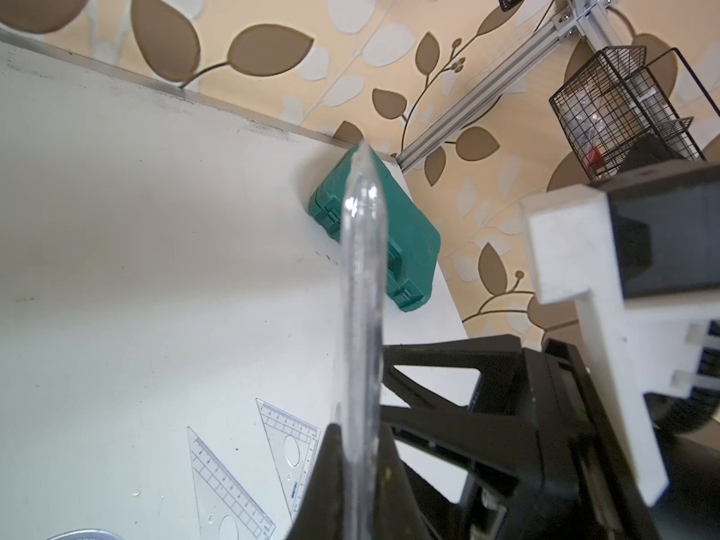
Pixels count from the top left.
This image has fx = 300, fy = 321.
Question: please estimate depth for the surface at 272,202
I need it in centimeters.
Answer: About 41.6cm from the camera.

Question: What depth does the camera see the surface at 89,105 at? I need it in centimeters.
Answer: The surface at 89,105 sits about 30.0cm away.

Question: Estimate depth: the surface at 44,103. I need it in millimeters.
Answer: Estimated at 275mm.

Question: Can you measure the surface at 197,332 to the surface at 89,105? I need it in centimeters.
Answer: Estimated: 24.2cm.

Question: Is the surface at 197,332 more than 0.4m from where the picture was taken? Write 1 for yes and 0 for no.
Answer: 0

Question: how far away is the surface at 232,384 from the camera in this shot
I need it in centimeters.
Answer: I'd estimate 29.3cm.

